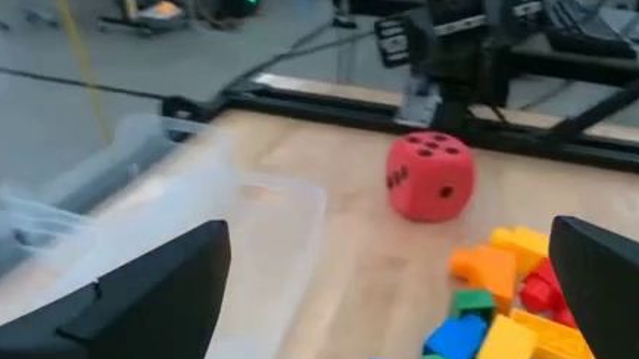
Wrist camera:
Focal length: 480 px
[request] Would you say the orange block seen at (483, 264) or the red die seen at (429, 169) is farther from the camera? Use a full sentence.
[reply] Between the red die seen at (429, 169) and the orange block seen at (483, 264), the one that lies farther from the camera is the red die.
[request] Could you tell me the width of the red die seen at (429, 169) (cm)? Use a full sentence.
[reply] The red die seen at (429, 169) is approximately 9.8 cm in width.
